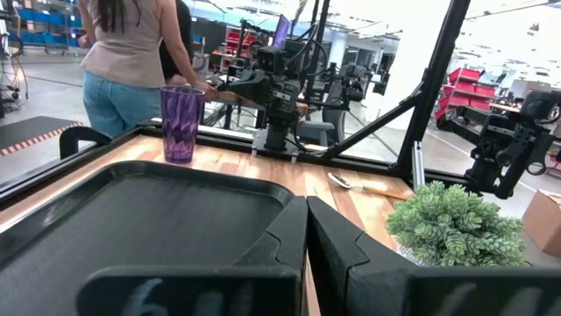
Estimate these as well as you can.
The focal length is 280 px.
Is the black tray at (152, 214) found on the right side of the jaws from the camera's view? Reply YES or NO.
NO

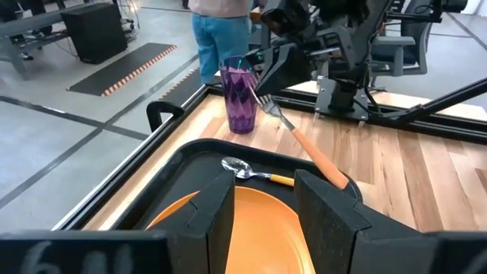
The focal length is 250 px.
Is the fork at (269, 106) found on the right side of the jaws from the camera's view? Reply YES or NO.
YES

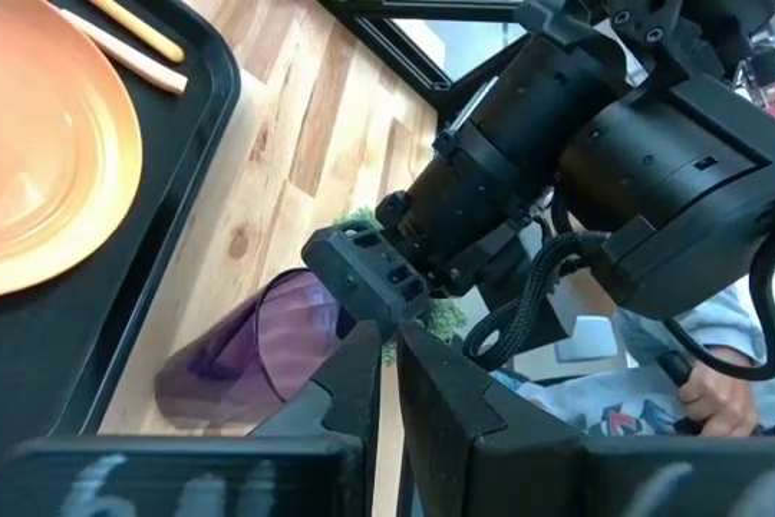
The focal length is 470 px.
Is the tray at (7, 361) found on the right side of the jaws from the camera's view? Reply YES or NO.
NO

